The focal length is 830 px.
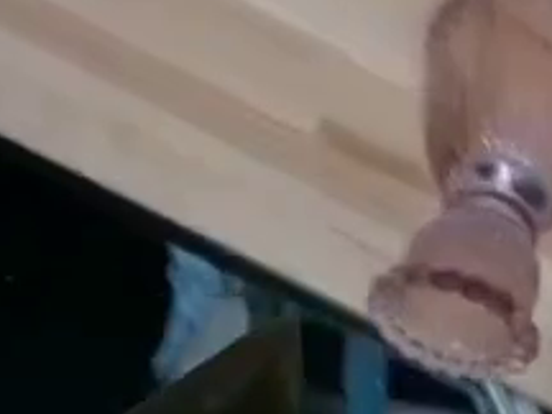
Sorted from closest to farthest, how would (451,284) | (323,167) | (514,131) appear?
(451,284) < (514,131) < (323,167)

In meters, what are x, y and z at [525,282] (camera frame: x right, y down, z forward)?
(0.055, 0.017, 0.176)

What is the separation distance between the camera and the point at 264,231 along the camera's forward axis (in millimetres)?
352

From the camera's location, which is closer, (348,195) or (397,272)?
(397,272)

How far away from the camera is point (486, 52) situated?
0.218 m

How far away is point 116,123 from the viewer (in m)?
0.342

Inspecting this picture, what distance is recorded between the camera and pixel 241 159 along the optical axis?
1.060 feet

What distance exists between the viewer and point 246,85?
291mm

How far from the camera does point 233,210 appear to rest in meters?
0.351

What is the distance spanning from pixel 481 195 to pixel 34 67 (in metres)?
0.207

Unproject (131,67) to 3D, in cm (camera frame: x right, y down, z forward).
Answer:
(-4.9, -4.9, 31.1)

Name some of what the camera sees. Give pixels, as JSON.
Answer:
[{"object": "pink glass holder", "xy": [514, 149]}]

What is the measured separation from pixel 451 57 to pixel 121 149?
166mm

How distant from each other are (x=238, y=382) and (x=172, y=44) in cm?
22.0

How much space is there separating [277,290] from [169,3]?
15.2 cm

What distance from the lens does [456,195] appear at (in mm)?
196

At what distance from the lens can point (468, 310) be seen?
0.174 metres

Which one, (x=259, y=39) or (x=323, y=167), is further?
(x=323, y=167)
